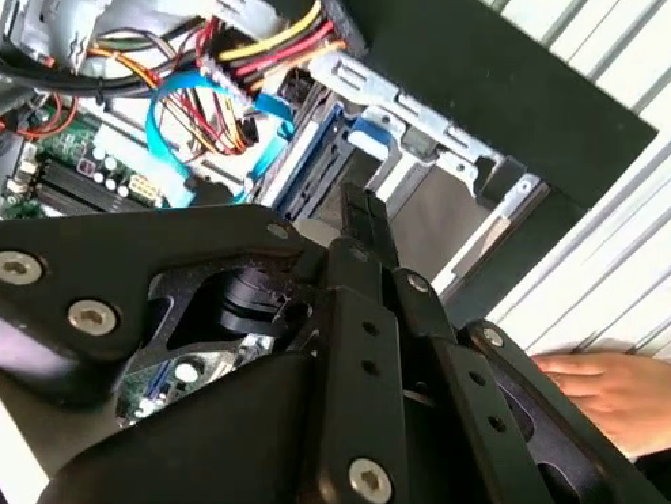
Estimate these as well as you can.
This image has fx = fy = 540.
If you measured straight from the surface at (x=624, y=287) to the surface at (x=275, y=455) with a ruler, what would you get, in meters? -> Roughly 0.434 m in a straight line.
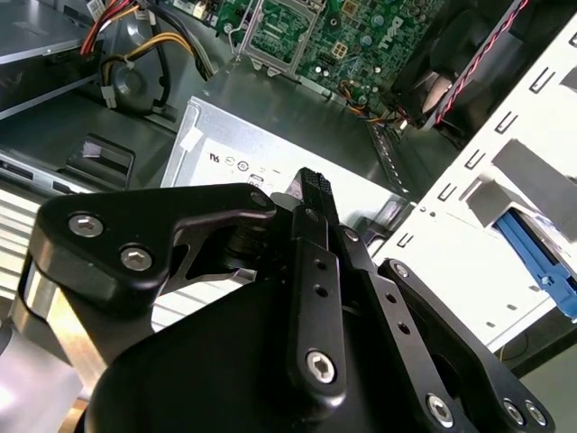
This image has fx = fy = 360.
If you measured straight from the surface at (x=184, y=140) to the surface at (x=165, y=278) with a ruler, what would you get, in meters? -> Roughly 0.146 m in a straight line.
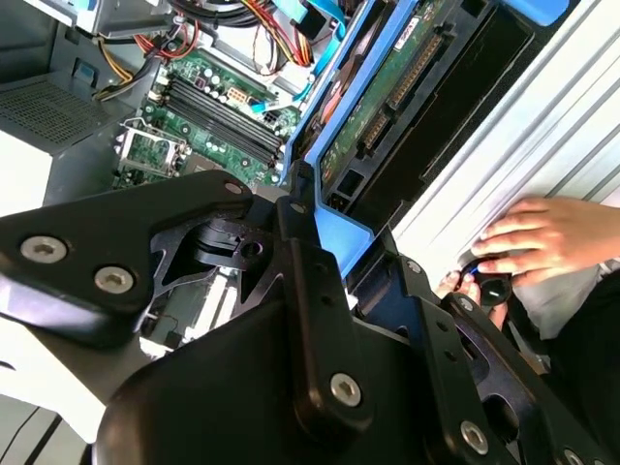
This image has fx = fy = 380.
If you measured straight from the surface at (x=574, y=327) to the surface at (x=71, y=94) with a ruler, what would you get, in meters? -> Roughly 0.896 m in a straight line.
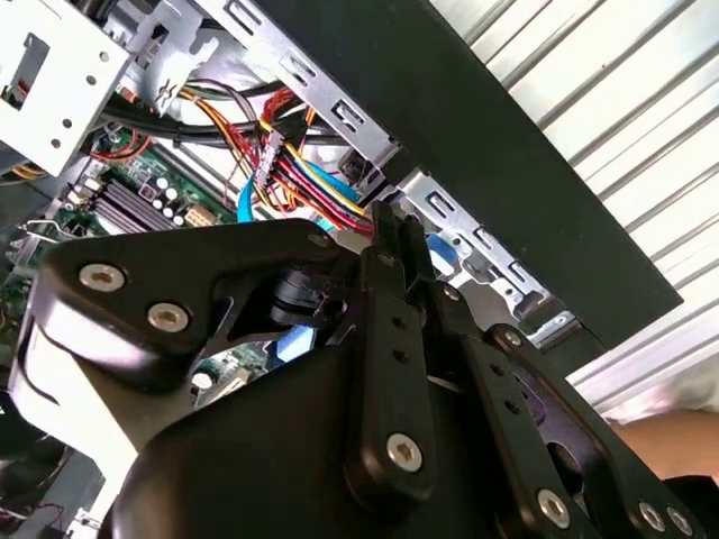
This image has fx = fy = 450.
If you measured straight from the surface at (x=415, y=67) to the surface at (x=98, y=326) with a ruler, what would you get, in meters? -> Roughly 0.117 m in a straight line.
